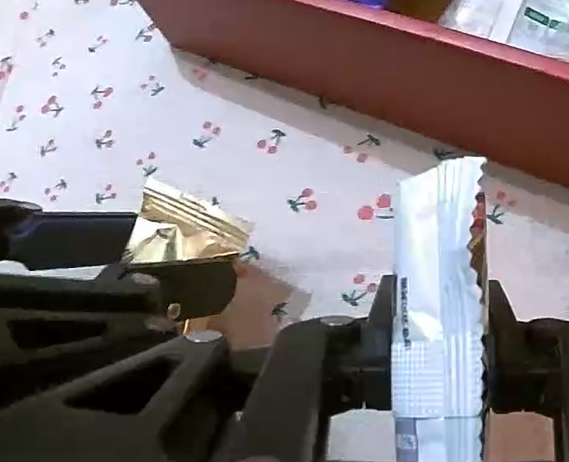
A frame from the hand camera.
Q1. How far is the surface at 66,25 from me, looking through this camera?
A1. Approximately 340 mm.

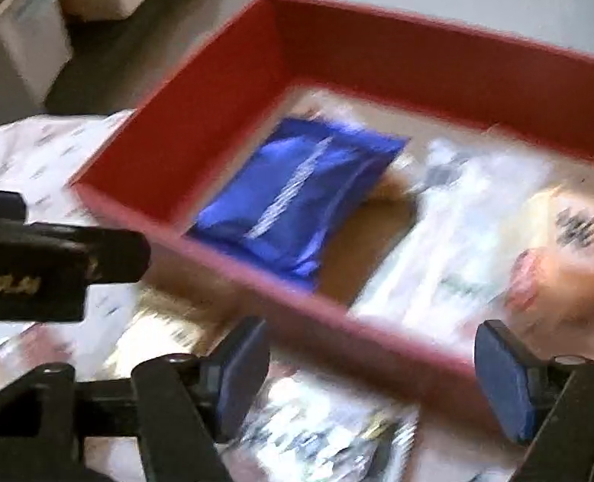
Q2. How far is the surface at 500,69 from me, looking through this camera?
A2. Approximately 289 mm.

